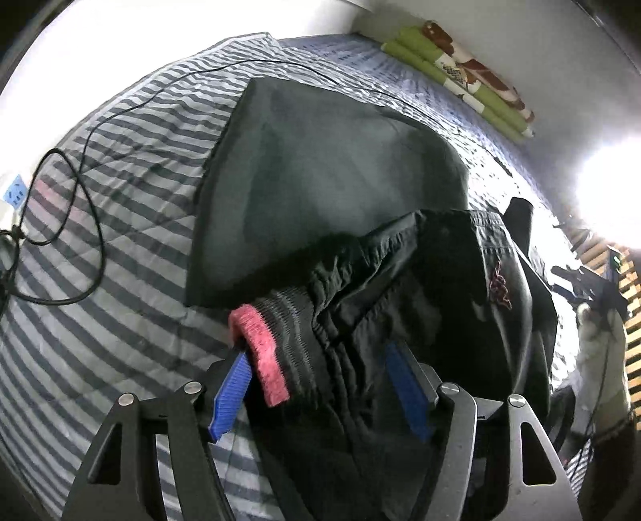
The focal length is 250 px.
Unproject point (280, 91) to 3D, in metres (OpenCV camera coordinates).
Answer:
(-0.042, -0.185, 0.202)

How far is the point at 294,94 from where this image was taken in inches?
8.19

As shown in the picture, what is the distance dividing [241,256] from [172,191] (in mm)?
111

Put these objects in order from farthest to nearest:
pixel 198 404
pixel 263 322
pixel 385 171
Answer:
1. pixel 385 171
2. pixel 263 322
3. pixel 198 404

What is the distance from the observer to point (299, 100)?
20.8 centimetres

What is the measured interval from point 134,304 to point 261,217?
0.119 metres

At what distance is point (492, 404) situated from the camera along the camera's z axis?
0.063m

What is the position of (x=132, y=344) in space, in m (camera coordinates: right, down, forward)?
(-0.136, 0.051, 0.136)

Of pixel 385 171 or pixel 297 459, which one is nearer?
pixel 297 459

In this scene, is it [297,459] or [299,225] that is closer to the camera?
[297,459]

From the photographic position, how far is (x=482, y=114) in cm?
81.3

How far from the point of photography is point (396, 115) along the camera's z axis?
270 mm

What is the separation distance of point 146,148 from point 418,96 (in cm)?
69.8

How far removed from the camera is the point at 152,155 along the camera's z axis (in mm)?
203

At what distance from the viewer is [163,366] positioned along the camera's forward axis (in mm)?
139

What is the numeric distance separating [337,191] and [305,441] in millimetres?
190

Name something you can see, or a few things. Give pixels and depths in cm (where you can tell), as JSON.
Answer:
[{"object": "flat folded dark panel", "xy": [320, 168], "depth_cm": 19.6}, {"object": "black pants", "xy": [400, 289], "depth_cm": 19.1}, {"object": "thin black cable", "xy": [102, 242]}, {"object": "small red logo", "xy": [500, 287]}, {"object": "striped bedcover", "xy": [100, 320]}]

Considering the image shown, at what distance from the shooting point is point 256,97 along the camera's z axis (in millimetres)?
193
